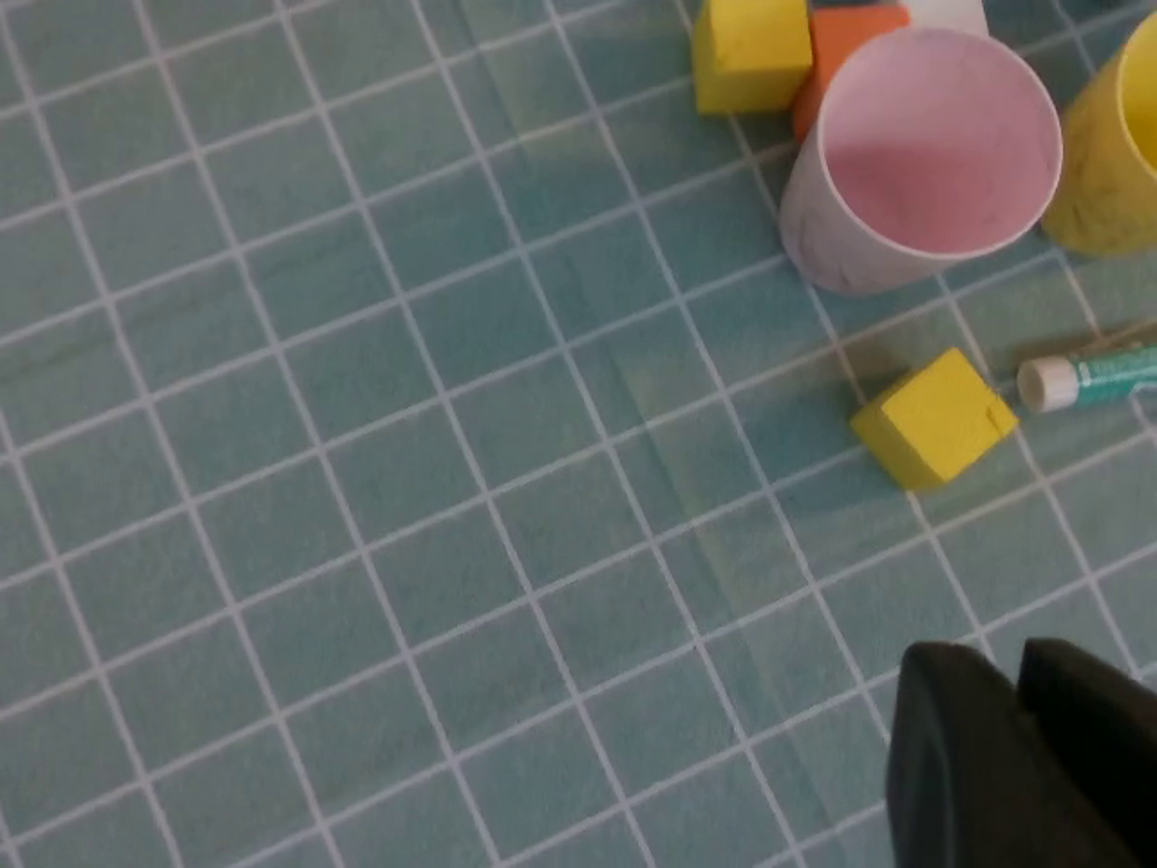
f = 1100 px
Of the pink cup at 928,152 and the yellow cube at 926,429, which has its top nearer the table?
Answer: the yellow cube
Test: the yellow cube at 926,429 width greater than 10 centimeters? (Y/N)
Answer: N
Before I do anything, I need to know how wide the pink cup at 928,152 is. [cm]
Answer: 8.8 centimeters
